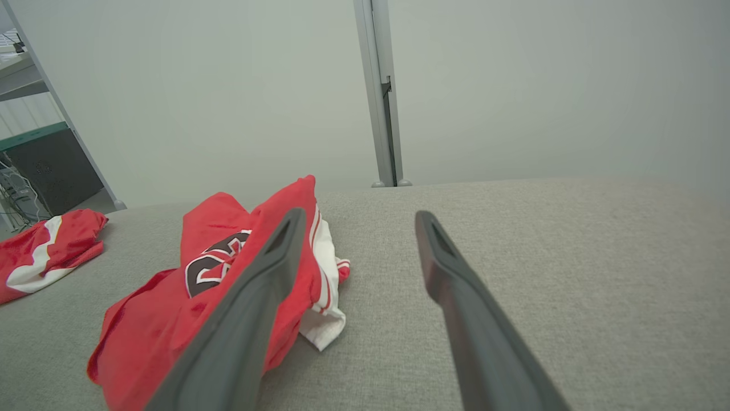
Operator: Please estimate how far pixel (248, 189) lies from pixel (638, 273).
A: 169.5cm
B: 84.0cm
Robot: B
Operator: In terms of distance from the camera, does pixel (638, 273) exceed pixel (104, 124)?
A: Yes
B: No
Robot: B
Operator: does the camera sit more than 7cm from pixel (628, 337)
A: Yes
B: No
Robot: A
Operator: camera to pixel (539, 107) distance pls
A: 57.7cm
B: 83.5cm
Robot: A
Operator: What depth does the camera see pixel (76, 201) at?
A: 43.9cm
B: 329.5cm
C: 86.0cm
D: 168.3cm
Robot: D
